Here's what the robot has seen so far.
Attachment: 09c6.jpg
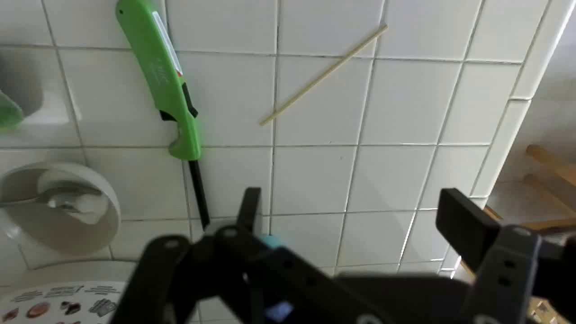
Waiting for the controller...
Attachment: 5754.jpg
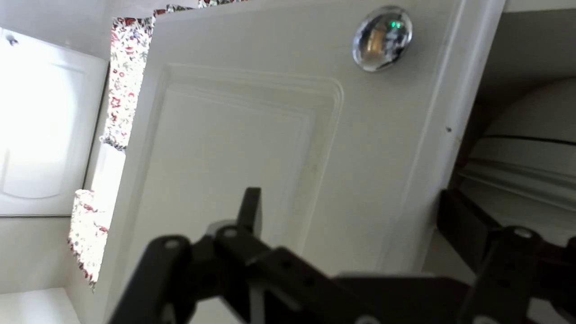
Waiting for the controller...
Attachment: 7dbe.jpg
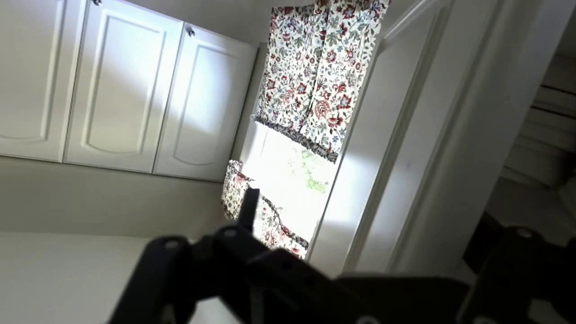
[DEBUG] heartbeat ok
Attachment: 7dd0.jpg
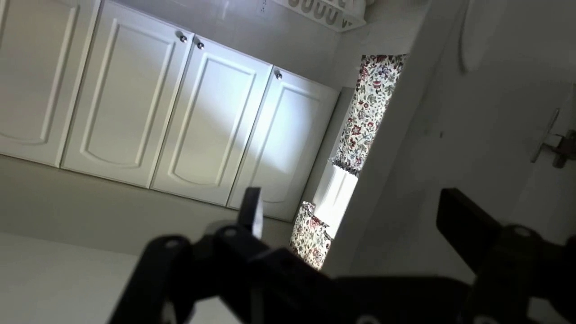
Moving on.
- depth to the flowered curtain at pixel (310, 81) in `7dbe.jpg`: 115.4 cm
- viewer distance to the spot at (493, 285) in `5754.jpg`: 8.3 cm
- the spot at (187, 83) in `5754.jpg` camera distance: 31.7 cm
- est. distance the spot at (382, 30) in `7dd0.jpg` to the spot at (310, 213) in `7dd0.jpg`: 98.0 cm
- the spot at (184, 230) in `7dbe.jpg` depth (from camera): 180.2 cm
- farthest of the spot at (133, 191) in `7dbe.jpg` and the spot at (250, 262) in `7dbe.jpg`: the spot at (133, 191) in `7dbe.jpg`
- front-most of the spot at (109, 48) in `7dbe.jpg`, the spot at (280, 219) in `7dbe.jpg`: the spot at (280, 219) in `7dbe.jpg`
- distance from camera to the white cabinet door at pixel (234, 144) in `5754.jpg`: 25.6 cm
